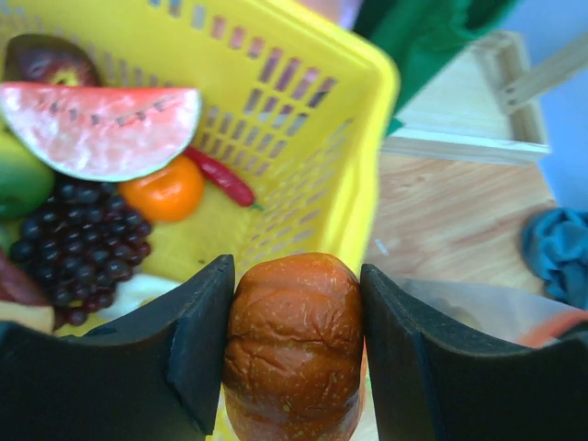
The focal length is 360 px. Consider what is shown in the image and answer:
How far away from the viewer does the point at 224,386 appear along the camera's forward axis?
0.12 meters

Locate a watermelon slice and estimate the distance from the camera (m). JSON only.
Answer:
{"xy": [97, 129], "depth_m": 0.294}

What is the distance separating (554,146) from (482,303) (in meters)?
0.53

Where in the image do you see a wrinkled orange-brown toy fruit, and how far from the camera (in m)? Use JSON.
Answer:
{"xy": [294, 344], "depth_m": 0.111}

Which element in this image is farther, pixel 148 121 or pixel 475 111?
pixel 475 111

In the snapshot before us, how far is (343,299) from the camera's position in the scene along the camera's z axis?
0.12 metres

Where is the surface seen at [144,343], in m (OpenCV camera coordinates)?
(-0.027, 0.021, 0.063)

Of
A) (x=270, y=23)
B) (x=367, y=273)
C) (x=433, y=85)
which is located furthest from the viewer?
(x=433, y=85)

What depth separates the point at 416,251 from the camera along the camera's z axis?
514 millimetres

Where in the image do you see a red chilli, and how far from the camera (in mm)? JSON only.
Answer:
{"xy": [223, 176], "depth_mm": 409}

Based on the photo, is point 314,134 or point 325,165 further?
point 314,134

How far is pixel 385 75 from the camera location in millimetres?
252

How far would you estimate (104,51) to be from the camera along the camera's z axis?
1.042 feet

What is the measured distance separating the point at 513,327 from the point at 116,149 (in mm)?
350

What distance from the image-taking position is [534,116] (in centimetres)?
59.9

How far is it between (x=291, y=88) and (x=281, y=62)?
0.085ft

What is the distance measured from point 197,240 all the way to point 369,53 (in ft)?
0.88

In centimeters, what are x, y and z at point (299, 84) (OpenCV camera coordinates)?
(0.0, -11.4, 29.2)

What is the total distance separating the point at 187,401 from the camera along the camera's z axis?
0.284 ft

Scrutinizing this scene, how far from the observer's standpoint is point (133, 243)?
1.152ft
